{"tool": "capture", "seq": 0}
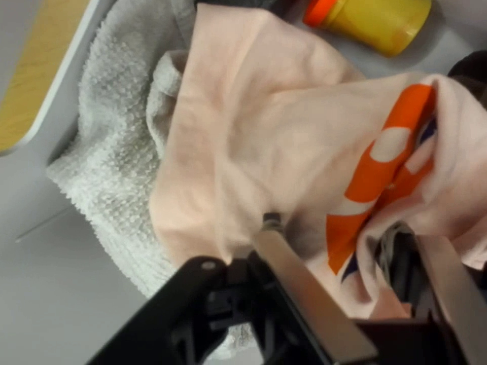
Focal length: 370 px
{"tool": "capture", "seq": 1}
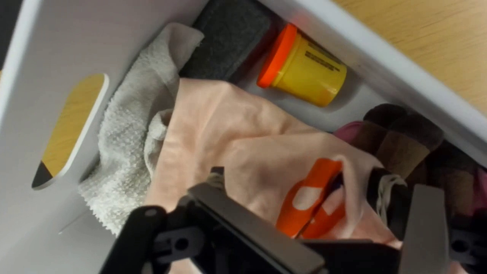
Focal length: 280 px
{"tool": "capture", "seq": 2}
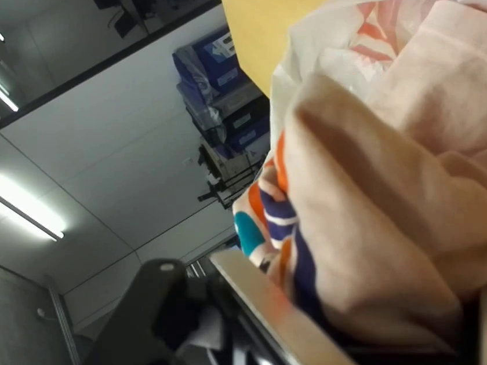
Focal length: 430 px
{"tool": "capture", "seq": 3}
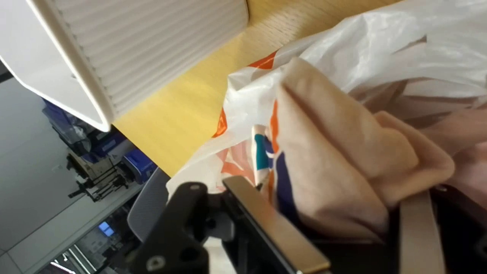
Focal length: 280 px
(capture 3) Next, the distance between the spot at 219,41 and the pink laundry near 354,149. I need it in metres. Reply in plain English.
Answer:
Just about 0.187 m.
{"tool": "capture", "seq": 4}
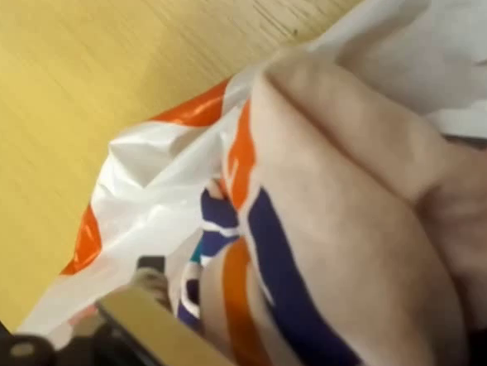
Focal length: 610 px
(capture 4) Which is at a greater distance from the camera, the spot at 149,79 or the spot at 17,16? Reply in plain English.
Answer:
That would be the spot at 17,16.
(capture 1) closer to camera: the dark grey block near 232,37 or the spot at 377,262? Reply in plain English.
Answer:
The spot at 377,262, I think.
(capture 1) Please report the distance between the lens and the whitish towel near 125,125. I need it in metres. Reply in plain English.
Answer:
Close to 0.201 m.
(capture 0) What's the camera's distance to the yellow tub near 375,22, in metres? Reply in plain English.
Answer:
About 0.195 m.
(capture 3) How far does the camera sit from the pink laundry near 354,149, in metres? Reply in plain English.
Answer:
About 0.107 m.
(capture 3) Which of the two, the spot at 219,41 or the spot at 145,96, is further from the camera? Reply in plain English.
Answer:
The spot at 219,41 is further.
